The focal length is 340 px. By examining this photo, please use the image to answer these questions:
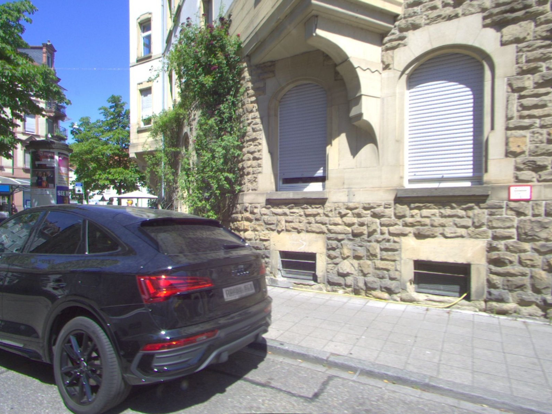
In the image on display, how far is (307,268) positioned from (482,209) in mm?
3035

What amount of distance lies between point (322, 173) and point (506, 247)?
10.2 feet

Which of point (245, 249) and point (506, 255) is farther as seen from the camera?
point (506, 255)

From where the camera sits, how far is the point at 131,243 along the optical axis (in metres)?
2.58

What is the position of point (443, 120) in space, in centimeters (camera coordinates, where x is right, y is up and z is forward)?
(267, 132, 544)

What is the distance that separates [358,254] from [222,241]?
3.17 metres

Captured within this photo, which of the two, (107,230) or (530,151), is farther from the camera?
(530,151)

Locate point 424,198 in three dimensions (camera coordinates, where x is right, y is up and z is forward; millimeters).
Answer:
(2297, 121, 5274)

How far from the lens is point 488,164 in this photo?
4980 mm

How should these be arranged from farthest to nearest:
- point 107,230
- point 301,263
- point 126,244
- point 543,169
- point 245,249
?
point 301,263, point 543,169, point 245,249, point 107,230, point 126,244

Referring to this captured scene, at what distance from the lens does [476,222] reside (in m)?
4.96

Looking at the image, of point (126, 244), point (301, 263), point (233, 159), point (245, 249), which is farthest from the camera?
point (233, 159)

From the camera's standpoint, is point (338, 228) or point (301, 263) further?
point (301, 263)

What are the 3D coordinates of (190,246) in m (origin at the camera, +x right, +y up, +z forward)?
(-0.72, -0.32, 2.84)

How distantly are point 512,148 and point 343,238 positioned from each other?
2760mm

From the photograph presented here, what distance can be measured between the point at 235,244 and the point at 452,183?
388 centimetres

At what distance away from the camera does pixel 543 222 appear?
4569 millimetres

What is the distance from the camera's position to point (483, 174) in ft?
17.0

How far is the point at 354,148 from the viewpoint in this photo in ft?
19.5

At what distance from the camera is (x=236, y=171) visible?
7.40m

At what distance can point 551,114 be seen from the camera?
4550 millimetres

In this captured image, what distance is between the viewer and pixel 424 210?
5.30 metres

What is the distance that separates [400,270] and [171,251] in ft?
13.2
